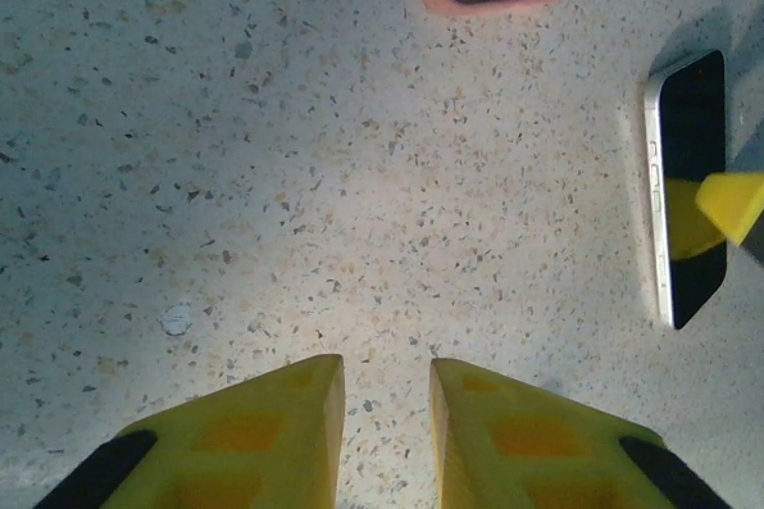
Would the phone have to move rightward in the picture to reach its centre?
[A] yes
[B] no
[B]
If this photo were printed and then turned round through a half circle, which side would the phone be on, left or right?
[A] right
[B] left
[B]
